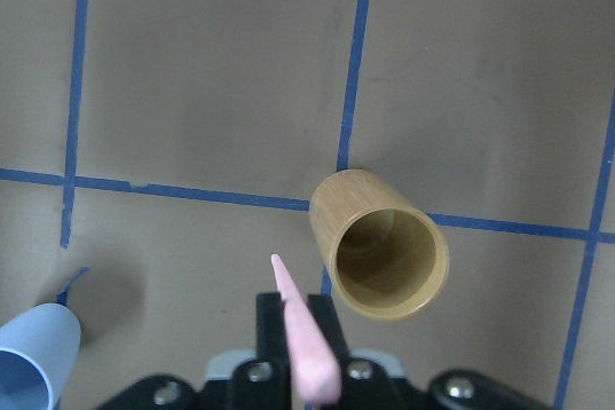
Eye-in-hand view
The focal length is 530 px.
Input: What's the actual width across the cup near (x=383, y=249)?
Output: 0.076 metres
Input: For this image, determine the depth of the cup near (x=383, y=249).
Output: 0.462 metres
